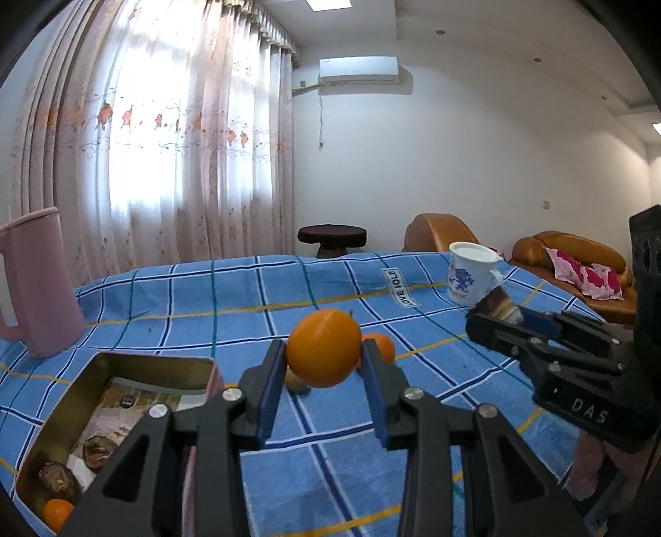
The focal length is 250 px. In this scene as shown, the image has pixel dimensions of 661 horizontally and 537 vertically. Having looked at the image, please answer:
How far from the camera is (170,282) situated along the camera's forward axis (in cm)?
36.8

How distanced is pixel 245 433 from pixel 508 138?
3052 mm

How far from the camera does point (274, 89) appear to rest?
177.8 centimetres

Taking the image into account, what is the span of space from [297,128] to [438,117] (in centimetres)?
147.0

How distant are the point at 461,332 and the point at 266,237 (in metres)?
1.973

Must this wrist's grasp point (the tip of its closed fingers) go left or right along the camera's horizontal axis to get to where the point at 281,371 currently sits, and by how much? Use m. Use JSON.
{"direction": "left", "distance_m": 0.018}

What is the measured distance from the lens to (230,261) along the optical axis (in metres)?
0.421

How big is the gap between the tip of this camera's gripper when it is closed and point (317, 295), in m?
0.279

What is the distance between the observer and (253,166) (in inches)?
72.74

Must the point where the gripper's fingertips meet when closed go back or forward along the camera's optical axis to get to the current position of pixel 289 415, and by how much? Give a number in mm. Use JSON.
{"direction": "forward", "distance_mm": 68}

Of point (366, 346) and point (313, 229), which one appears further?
point (313, 229)

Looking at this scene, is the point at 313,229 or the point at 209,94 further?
the point at 313,229

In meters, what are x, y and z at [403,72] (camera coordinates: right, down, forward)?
(0.820, -2.162, 1.827)

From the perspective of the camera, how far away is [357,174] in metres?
2.353

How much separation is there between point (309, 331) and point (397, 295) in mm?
349

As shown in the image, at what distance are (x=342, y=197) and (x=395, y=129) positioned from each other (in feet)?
2.987

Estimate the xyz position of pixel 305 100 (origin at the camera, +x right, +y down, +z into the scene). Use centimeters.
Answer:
(-18.8, -192.8, 217.3)

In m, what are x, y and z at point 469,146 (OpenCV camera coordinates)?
(1.474, -1.365, 1.955)

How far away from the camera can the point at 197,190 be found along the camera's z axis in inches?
47.56

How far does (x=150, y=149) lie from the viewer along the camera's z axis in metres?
0.888

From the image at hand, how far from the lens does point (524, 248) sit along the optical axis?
188.7 cm

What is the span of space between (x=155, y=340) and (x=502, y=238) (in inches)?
114.02

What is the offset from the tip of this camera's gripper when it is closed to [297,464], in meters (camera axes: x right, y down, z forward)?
(-0.019, 0.099, 0.020)

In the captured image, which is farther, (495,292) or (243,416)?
(495,292)

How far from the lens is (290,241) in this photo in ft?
8.228

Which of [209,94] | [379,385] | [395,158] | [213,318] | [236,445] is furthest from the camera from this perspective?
[395,158]

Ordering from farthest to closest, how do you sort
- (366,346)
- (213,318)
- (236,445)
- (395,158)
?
1. (395,158)
2. (213,318)
3. (366,346)
4. (236,445)
